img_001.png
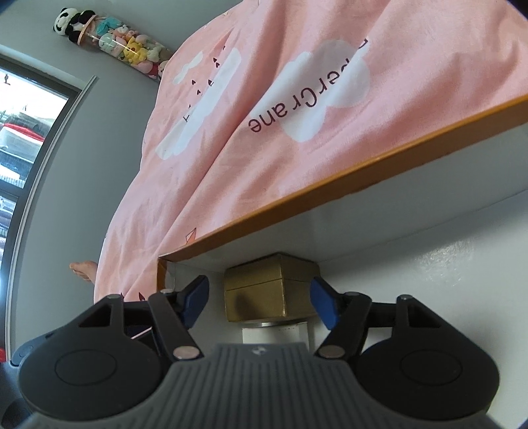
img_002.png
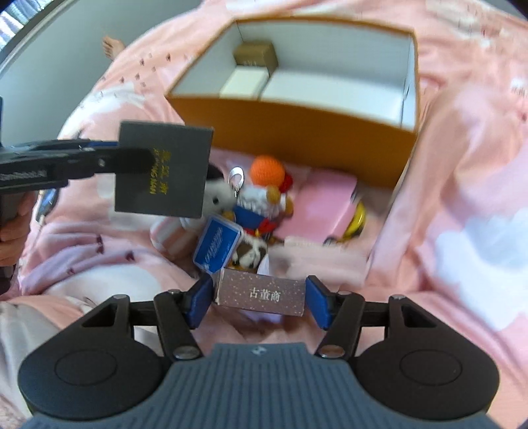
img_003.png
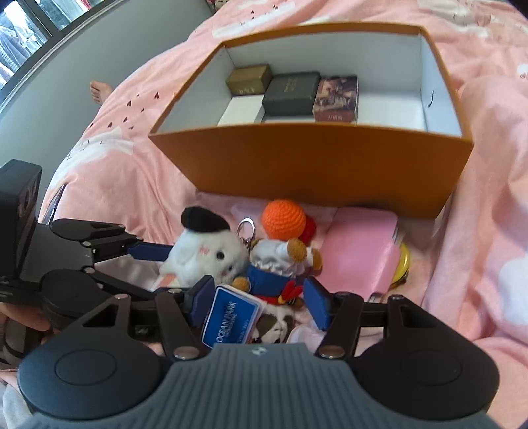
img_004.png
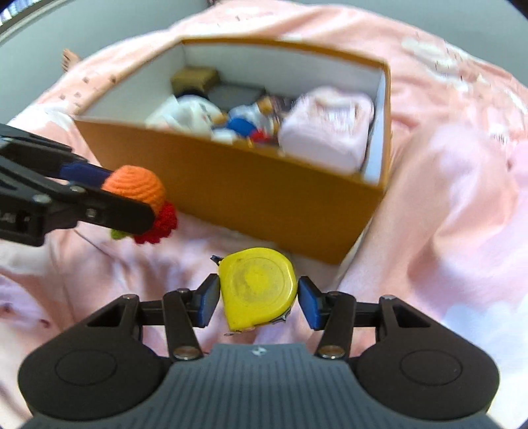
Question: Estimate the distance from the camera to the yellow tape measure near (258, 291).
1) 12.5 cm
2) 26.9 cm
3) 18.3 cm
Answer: 1

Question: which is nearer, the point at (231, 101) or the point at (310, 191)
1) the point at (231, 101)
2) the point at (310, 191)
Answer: 2

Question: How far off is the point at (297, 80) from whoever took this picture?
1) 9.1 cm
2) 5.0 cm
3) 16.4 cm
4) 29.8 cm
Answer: 4

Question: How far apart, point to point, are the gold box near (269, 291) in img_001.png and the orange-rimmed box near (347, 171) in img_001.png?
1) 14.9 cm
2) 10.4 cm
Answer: 2

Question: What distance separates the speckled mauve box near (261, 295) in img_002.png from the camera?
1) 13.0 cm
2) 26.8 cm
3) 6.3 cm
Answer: 1

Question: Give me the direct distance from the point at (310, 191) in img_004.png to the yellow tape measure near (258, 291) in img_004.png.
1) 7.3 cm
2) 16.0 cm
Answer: 1

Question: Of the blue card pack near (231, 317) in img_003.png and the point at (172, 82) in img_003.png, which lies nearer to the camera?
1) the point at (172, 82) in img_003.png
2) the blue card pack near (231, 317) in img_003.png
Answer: 2

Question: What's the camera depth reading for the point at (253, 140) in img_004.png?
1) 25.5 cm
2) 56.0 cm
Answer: 1

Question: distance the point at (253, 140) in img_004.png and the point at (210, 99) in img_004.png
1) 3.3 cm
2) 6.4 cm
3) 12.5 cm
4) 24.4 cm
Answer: 3

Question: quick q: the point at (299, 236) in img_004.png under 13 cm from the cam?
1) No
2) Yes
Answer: 1

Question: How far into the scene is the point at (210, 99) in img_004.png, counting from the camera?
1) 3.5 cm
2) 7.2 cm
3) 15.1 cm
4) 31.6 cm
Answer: 4

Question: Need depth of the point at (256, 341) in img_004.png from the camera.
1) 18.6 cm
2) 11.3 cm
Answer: 1

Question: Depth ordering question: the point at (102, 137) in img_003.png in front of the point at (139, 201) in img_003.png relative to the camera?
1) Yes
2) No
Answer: 2

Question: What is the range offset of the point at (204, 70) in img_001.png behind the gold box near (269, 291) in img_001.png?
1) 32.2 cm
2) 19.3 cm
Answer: 1

